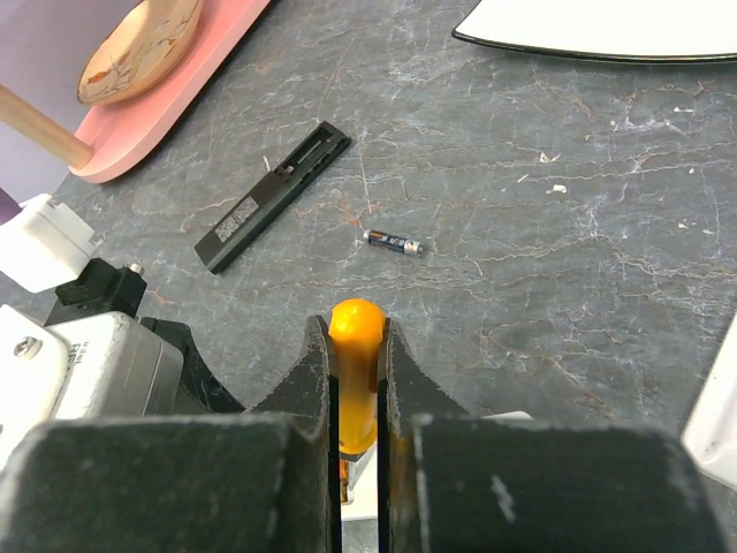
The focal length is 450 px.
Is pixel (51, 394) nearer the camera than pixel (685, 163) is? Return a boolean. Answer: true
How far from the camera would you say pixel (95, 119) is, in centimetres? Answer: about 54.7 cm
Taking pixel (154, 356) as the closer one, how much farther is pixel (369, 475), in centimetres? Answer: about 11.8 cm
